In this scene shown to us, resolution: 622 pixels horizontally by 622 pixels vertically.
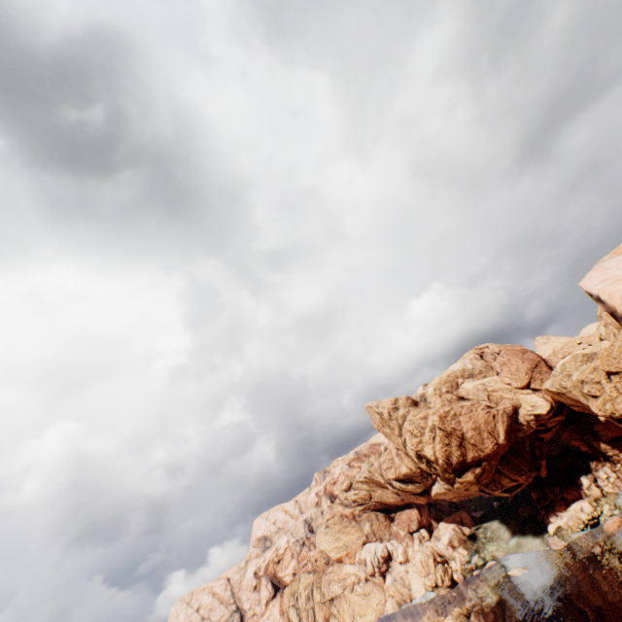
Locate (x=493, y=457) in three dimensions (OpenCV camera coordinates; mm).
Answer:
(38892, 31217, 66375)

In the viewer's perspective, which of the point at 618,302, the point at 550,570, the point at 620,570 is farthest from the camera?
the point at 550,570

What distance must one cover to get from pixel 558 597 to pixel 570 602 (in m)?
3.12

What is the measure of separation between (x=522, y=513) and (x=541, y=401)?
31.4 metres

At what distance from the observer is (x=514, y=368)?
77750 millimetres

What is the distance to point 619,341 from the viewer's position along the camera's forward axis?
162 ft

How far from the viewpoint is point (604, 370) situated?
49.1 m

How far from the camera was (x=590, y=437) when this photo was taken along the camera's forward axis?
2950 inches

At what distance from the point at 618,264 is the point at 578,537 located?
85507mm

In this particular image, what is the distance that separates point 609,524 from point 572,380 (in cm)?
2925

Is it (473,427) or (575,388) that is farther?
(473,427)

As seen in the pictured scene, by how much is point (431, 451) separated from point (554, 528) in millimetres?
31629

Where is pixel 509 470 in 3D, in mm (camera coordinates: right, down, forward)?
(45094, 36274, 70562)

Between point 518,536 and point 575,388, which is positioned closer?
point 575,388

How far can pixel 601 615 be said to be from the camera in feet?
136

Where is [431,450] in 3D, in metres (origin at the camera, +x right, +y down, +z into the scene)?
(26.61, 30.91, 68.94)

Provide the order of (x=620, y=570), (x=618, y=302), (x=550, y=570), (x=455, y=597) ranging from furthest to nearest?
1. (x=455, y=597)
2. (x=550, y=570)
3. (x=620, y=570)
4. (x=618, y=302)

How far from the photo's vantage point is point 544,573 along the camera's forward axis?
58.1m

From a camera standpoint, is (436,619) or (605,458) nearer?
(436,619)

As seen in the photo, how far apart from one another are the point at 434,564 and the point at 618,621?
4520cm

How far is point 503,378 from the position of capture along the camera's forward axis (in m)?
78.2

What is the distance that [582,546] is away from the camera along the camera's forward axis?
59438 mm

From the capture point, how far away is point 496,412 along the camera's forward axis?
68750mm
